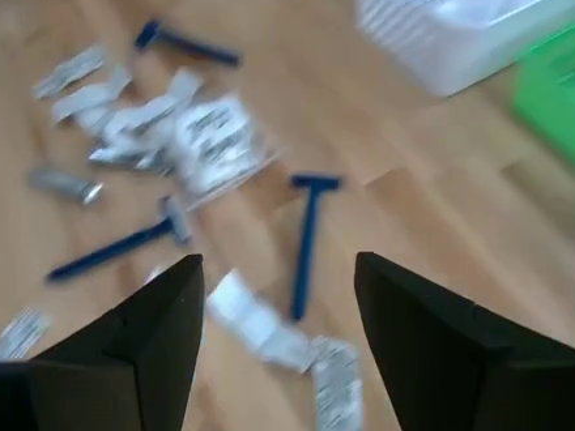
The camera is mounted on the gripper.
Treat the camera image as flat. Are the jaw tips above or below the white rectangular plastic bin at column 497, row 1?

below

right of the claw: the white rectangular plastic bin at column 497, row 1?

yes

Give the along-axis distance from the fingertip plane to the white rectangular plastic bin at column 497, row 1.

34.4 cm

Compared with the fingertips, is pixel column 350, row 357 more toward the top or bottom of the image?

bottom

